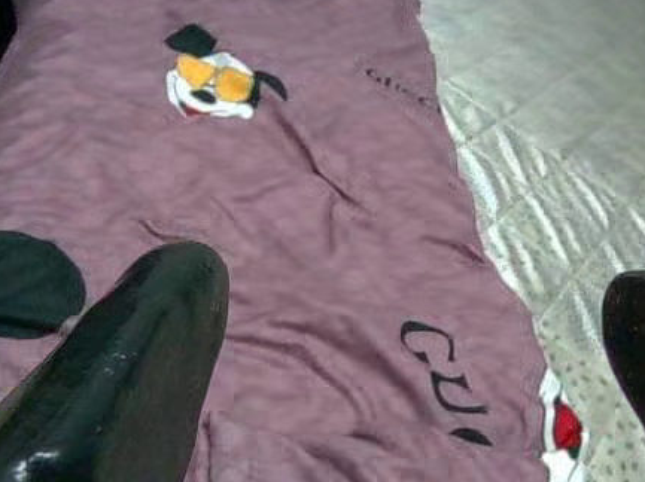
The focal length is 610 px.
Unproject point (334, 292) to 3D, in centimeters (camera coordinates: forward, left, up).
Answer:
(46.1, -1.0, -3.9)

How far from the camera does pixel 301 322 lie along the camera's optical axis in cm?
42.9

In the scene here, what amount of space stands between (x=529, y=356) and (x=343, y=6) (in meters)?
0.549

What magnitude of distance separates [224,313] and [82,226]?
39.2 centimetres

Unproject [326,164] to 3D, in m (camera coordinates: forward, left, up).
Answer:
(0.569, -0.005, 0.071)

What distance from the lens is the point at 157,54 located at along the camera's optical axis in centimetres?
62.8

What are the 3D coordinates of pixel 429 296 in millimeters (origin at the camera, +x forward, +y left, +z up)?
(488, -88, -46)

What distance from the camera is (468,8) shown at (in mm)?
997

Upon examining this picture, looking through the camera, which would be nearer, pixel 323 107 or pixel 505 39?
pixel 323 107

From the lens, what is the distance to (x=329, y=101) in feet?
2.116

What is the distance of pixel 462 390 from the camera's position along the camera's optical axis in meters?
0.420

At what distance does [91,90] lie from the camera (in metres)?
0.567

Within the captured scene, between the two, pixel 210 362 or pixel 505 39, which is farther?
pixel 505 39

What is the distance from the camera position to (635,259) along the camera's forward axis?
2.129 feet

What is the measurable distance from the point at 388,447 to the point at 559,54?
853 mm

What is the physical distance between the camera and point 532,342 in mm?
463

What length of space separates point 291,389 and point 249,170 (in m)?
0.214

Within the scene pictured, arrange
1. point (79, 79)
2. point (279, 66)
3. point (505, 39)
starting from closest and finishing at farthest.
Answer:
point (79, 79) → point (279, 66) → point (505, 39)

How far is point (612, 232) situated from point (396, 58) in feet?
1.112

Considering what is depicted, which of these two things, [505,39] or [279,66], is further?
[505,39]

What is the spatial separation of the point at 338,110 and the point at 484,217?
7.51 inches

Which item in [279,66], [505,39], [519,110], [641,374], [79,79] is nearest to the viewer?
[641,374]

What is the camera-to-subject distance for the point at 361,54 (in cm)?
73.6
